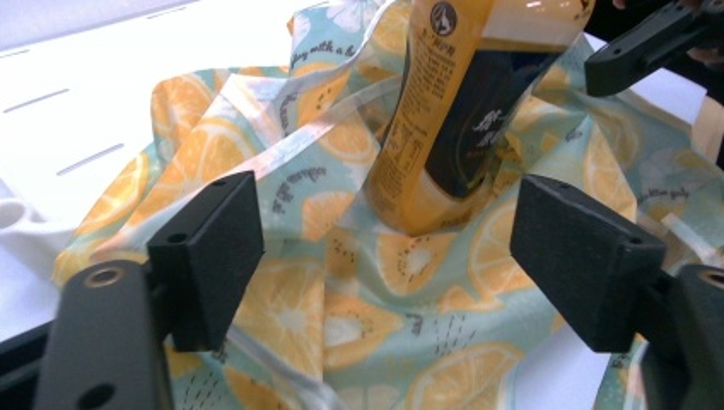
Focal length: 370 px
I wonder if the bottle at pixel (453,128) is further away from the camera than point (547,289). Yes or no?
yes
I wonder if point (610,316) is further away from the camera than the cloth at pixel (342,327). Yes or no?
no
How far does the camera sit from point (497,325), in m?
Point (497,325) sits about 0.134 m away.
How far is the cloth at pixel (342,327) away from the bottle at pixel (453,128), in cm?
~9.0 cm
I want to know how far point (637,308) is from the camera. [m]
0.074 m or so.
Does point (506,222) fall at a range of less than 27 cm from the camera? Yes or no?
yes
